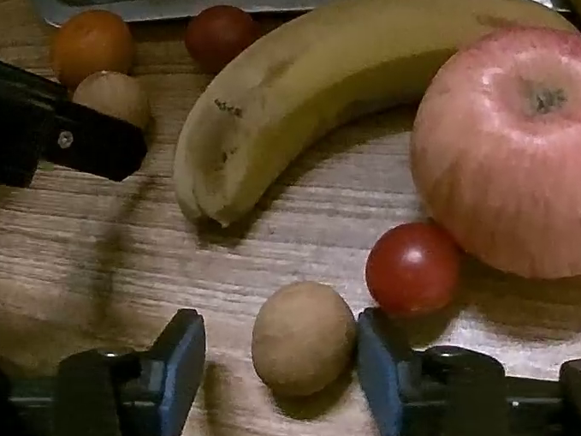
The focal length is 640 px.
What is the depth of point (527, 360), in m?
0.153
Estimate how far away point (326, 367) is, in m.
0.150
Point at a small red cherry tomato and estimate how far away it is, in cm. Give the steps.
Position in the image: (412, 264)
Endpoints: (365, 268), (459, 268)
Apparent span = 459 − 365 = 94 px
Real span ≈ 2.4 cm
Distance = focal length × real span / apparent span = 640 × 2.4 / 94 = 16.3 cm
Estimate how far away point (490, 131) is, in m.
0.133
